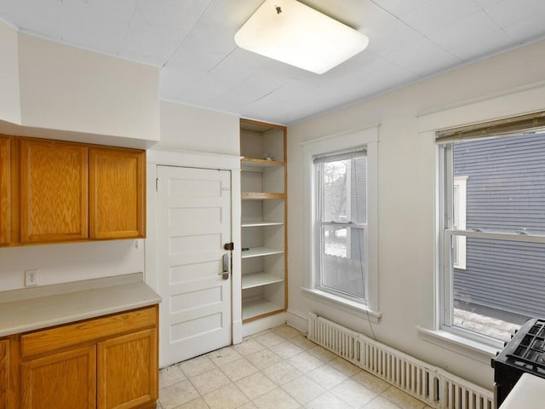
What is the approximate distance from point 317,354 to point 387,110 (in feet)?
8.38

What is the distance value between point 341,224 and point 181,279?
180 centimetres

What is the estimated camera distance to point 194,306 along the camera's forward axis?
296cm

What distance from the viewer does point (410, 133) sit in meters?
2.42

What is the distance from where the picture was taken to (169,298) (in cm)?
281

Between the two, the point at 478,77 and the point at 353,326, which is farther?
the point at 353,326

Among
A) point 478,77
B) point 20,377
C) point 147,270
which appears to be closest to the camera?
point 20,377

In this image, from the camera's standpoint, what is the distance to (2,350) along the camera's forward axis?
1.62m

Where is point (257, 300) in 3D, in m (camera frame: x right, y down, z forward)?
(-0.21, 1.37, 4.03)

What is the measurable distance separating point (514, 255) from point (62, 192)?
3.21 metres

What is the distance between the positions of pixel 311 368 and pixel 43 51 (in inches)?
129

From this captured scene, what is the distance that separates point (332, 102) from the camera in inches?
113

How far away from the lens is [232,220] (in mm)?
3205

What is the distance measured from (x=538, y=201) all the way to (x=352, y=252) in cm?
157

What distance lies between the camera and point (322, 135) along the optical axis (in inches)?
128

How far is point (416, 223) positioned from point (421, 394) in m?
1.36

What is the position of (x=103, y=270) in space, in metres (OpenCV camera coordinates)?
(-1.46, 0.57, 2.43)

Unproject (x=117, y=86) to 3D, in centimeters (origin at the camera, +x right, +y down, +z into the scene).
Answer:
(-110, -84, 201)

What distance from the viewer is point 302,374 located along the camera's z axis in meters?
2.63

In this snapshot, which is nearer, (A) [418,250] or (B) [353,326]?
(A) [418,250]

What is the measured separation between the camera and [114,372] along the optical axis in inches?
77.9

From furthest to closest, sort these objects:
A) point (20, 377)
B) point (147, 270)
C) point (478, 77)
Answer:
point (147, 270), point (478, 77), point (20, 377)

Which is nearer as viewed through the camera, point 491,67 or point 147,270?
point 491,67
